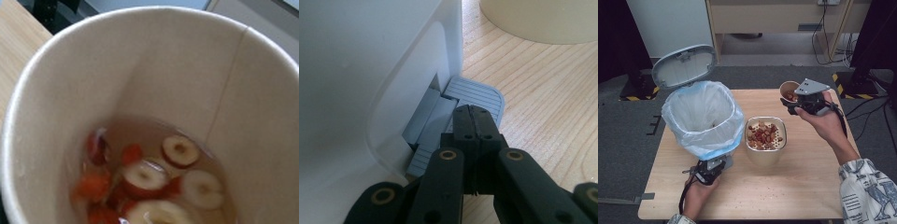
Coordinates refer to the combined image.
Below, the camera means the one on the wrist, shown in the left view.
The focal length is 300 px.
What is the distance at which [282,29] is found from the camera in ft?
4.102

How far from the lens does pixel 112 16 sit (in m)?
0.089

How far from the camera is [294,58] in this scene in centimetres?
126.0

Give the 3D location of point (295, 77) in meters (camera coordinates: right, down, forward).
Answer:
(0.038, -0.009, 0.081)

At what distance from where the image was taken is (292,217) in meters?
0.078

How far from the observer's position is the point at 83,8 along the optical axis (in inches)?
72.97

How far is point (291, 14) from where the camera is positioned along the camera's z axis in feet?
3.974

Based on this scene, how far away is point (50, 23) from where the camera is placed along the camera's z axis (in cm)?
159.5

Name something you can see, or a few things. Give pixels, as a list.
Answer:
- cup [260, 152]

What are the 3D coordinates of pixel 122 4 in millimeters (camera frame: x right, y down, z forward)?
(-159, -611, 1677)

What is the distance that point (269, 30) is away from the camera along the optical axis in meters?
1.281
